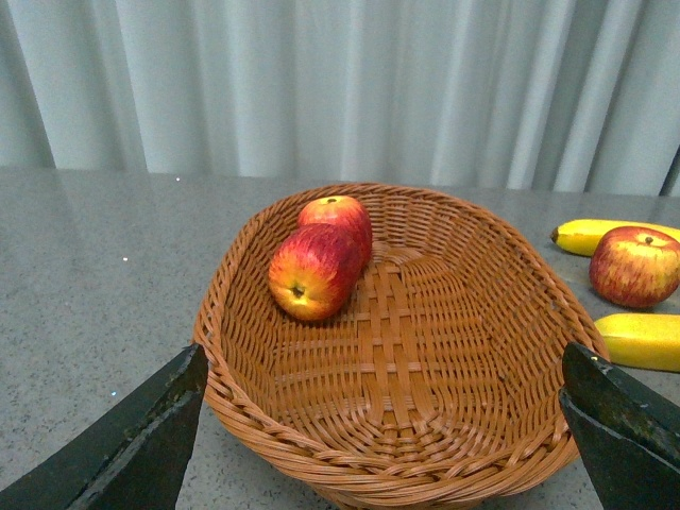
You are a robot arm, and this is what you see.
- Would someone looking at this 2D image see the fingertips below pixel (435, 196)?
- yes
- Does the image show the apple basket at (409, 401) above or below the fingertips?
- below
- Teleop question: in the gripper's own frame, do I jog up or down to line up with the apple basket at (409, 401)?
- down
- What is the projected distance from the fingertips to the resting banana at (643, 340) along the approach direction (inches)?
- 6.1 in
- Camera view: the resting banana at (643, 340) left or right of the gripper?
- right
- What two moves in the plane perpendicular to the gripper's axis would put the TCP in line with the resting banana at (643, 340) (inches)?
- 8.3 in to the right, 5.2 in down
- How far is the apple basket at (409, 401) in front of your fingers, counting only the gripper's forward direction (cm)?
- 10.9 cm
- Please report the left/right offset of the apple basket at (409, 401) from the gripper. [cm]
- 3.5 cm to the right
